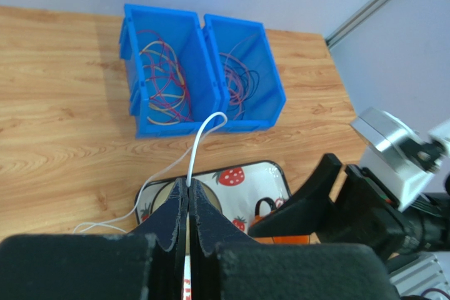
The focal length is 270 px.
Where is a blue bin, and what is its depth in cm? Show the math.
Pixel: (233, 35)
Edge pixels: (237, 19), (254, 130)
Apparent size = √((254 - 237)² + (130 - 19)²) = 112 px
Real size ≈ 24.9 cm
Depth = focal length × real size / apparent size = 270 × 24.9 / 112 = 60.0 cm
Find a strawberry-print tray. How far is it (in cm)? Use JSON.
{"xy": [239, 184], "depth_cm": 58.9}
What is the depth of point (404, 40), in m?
0.746
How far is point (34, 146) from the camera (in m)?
0.466
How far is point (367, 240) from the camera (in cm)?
20.9
